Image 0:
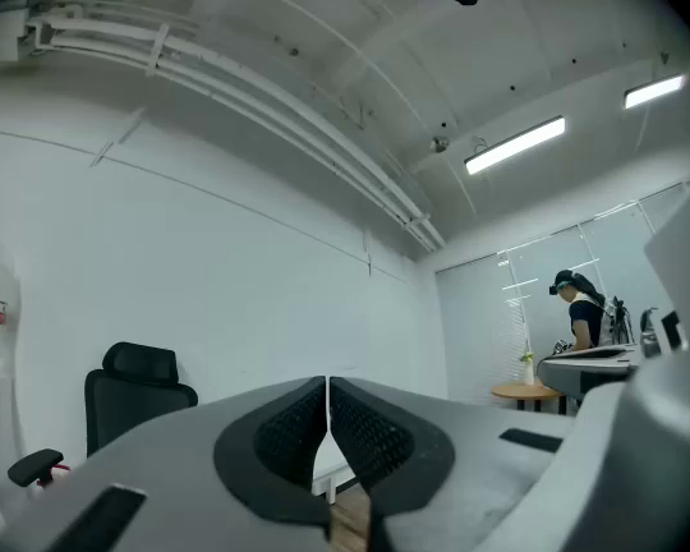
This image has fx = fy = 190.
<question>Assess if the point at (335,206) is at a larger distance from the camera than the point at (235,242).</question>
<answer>yes</answer>
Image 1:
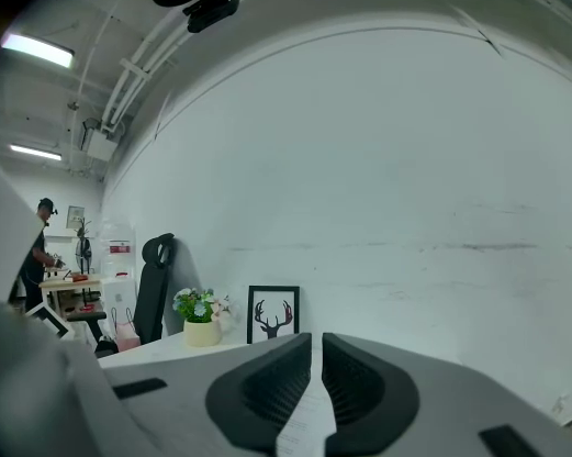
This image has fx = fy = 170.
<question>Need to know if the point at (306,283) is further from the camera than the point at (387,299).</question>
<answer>yes</answer>
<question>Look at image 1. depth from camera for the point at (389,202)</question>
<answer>0.39 m</answer>
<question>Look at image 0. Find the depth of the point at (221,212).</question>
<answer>1.11 m</answer>
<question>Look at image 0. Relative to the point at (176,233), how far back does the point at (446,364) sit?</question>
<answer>1.62 m</answer>
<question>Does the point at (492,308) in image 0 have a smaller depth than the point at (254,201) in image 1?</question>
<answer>no</answer>
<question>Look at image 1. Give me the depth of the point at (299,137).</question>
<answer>0.55 m</answer>
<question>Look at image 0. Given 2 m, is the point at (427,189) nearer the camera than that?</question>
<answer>no</answer>
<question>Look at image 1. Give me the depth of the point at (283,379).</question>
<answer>0.07 m</answer>
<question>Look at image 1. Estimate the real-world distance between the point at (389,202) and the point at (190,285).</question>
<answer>0.88 m</answer>
